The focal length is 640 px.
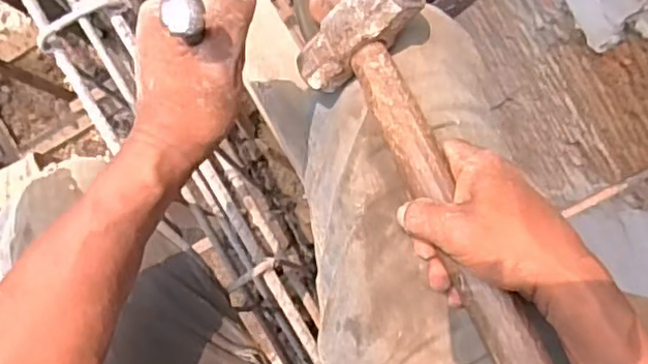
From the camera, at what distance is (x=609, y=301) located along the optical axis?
34.3 cm

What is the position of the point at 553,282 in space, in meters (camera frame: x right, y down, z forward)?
(0.128, 0.056, 0.350)

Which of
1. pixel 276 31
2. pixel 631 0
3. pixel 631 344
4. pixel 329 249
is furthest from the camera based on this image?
pixel 631 0

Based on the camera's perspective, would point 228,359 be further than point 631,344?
Yes

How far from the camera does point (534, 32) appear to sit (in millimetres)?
2360

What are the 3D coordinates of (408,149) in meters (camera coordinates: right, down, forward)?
(0.055, -0.021, 0.412)

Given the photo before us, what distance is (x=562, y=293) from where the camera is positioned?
13.73 inches

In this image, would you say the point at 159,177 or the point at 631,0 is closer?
the point at 159,177

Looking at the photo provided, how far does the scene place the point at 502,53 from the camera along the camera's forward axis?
9.051ft

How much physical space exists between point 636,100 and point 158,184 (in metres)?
1.890

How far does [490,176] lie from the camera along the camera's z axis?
375mm

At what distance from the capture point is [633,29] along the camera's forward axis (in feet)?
5.692

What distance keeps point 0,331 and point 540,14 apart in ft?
7.268

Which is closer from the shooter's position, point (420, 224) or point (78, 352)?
point (78, 352)

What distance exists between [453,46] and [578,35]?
1.780 metres

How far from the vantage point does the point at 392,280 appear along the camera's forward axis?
424 mm

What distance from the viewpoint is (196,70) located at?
1.167ft

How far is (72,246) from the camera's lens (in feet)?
1.145

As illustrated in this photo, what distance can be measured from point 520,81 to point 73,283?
2702 millimetres

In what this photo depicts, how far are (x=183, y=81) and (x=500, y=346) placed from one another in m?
0.238

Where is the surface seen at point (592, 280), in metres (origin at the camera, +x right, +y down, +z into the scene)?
(0.148, 0.054, 0.345)

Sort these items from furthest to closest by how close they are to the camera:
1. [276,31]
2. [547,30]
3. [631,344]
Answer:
[547,30]
[276,31]
[631,344]

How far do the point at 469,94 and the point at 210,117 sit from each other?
0.651 feet
